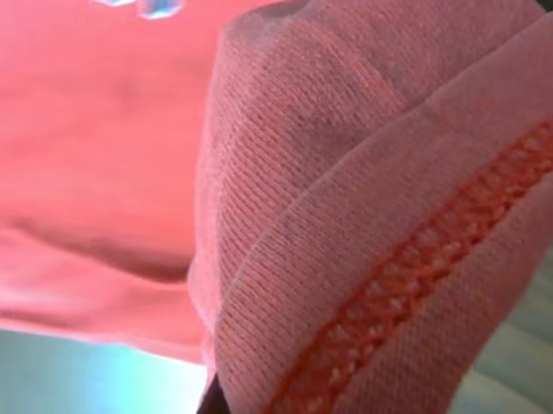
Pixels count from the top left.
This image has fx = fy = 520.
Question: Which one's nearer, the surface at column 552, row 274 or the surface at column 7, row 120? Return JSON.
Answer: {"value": "surface at column 552, row 274"}

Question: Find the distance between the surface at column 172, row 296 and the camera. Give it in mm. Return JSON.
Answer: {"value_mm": 261}

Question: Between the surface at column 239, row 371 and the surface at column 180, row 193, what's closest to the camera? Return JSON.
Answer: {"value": "surface at column 239, row 371"}

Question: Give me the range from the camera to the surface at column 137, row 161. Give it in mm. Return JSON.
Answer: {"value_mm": 253}

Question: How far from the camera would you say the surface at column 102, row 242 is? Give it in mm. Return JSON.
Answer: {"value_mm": 268}

